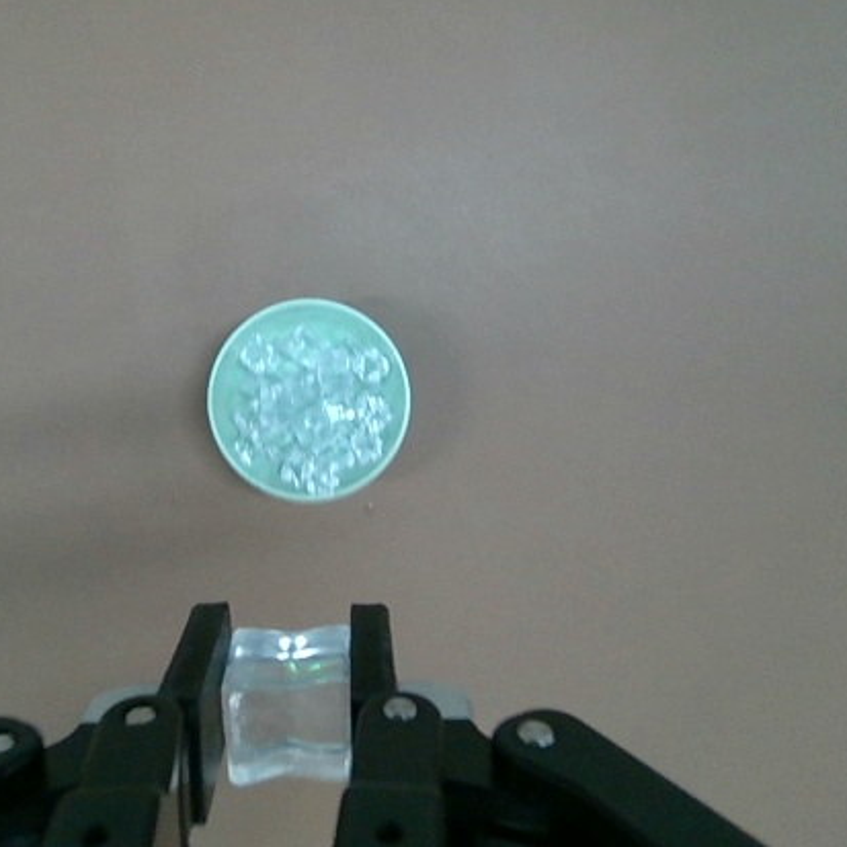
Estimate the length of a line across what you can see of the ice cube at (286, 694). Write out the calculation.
Physical size ≈ 3.0 cm
Edge pixels: (286, 630), (286, 776)
Apparent size = 776 − 630 = 146 px
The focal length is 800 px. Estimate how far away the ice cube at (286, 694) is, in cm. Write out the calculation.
Distance from the camera = focal length × physical size / apparent size = 800 × 3.0 / 146 = 16.4 cm
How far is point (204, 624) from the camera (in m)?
0.15
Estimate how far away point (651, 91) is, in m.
0.57
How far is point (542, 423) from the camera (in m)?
0.58
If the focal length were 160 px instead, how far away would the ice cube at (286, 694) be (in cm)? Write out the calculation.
Distance from the camera = focal length × physical size / apparent size = 160 × 3.0 / 146 = 3.3 cm
